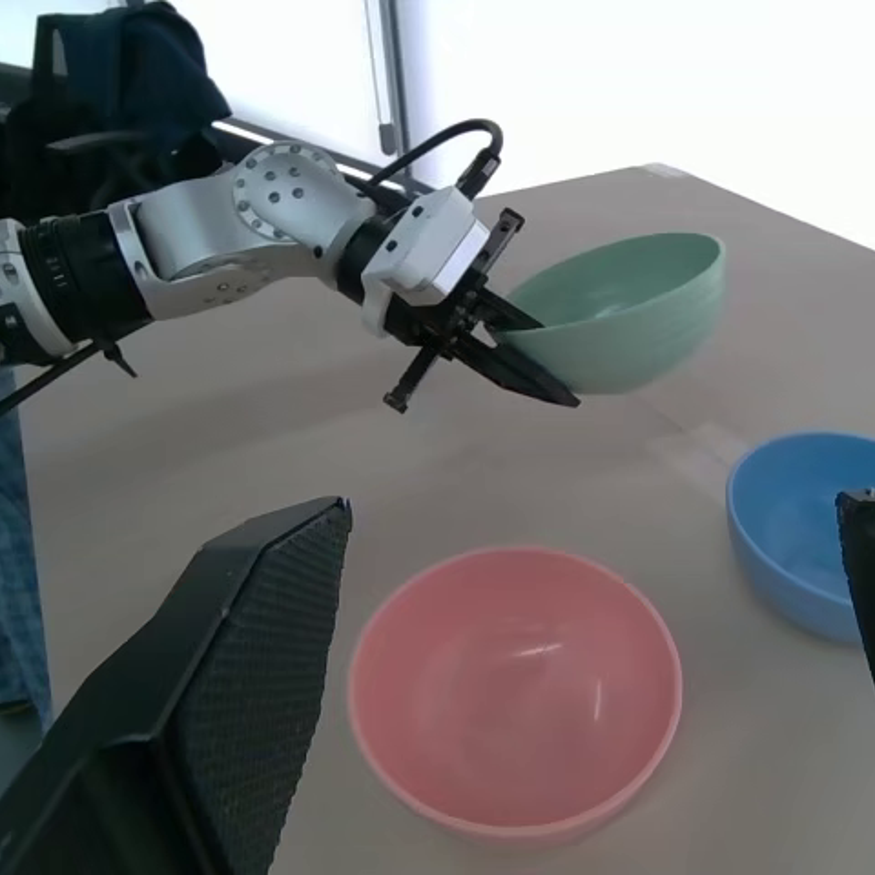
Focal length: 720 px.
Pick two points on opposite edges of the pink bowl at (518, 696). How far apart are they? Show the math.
Actual span ~ 12.6 cm
Opposite edges: (349, 696), (680, 696)
Span in the image = 680 - 349 = 331 px
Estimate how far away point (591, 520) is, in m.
0.42
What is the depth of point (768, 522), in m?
0.40
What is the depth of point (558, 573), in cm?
33.6
